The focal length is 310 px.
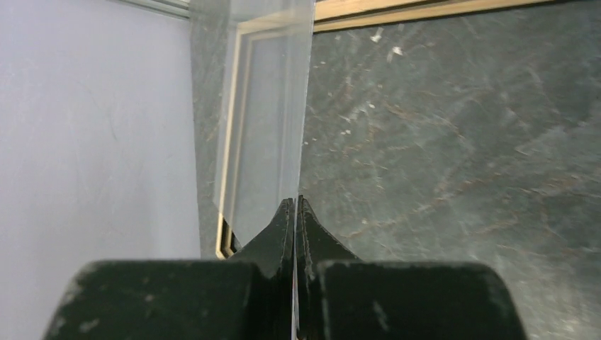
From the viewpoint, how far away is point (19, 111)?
1.820 feet

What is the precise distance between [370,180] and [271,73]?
0.210 metres

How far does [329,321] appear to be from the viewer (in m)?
0.031

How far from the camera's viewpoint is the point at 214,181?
0.533 meters

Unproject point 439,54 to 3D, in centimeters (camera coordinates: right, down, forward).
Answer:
(8.7, -7.2, 18.8)

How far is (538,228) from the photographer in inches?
5.75

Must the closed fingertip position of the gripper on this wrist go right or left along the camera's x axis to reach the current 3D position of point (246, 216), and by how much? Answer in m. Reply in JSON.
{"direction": "left", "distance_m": 0.072}

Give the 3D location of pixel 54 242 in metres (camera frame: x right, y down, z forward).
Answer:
(-0.448, 0.131, 0.556)

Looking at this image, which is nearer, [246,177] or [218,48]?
[246,177]

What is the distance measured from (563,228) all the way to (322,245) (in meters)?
0.125

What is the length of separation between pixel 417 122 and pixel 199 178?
0.497m

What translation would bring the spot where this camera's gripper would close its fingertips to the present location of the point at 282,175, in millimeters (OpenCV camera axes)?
(-18, -12, 210)

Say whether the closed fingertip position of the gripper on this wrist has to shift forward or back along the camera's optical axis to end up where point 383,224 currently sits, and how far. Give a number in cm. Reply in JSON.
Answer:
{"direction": "forward", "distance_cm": 7.6}

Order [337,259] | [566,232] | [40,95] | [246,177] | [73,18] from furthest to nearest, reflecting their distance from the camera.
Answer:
[73,18], [40,95], [246,177], [566,232], [337,259]

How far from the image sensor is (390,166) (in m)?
0.220

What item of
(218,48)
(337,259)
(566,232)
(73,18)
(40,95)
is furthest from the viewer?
(73,18)

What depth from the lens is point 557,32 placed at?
0.140m

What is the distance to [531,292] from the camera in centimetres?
14.9

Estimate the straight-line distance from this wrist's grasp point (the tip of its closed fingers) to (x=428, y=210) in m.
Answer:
0.096

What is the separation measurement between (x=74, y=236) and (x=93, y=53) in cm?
37.3

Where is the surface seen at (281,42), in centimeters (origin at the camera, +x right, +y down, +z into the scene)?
(-2.1, -15.4, 36.5)

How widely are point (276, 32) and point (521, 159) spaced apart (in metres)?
0.307

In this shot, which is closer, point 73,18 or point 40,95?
point 40,95

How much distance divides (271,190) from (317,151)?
0.107 metres

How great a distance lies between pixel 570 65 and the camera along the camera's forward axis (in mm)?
136

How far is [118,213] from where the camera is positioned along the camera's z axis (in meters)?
0.616

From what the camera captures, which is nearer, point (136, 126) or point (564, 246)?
point (564, 246)
